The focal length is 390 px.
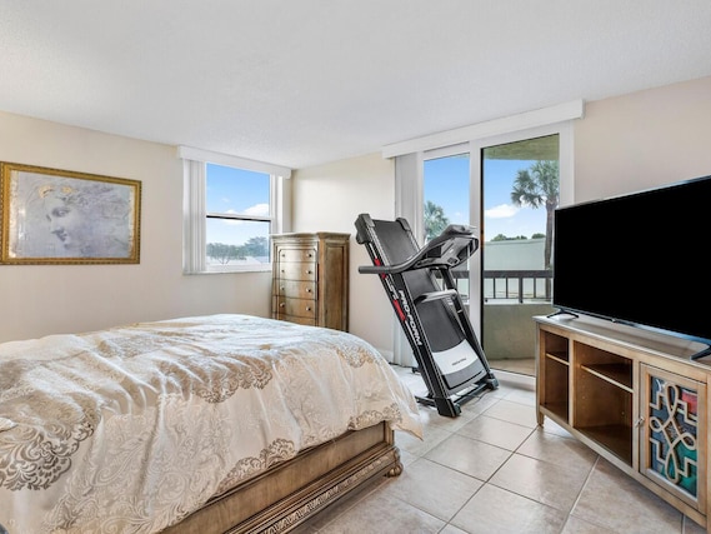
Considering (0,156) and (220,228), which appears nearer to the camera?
(0,156)

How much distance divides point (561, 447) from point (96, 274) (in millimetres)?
4179

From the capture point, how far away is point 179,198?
14.2 feet

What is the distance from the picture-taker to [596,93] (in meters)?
2.82

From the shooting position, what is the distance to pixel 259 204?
17.2 ft

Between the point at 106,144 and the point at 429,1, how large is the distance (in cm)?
340

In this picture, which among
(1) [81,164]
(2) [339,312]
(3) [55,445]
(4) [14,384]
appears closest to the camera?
(3) [55,445]

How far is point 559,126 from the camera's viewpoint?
125 inches

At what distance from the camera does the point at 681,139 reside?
258cm

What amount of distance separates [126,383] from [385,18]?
80.3 inches

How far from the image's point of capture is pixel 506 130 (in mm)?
3343

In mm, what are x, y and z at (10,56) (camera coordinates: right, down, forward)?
(-2054, -1254, 2391)

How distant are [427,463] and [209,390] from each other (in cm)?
142

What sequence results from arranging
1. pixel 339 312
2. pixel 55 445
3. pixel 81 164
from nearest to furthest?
1. pixel 55 445
2. pixel 81 164
3. pixel 339 312

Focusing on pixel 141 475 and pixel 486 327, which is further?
pixel 486 327

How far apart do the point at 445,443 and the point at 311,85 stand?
103 inches

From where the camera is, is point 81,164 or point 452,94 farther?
point 81,164

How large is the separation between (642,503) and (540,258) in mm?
2043

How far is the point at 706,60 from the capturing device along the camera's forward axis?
7.57ft

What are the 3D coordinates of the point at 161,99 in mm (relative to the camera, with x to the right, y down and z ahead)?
(-1471, -1278, 3010)

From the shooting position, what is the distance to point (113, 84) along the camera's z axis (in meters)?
2.76

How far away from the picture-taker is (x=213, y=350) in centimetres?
190

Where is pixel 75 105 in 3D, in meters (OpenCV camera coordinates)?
(-2.21, -1.28, 3.15)
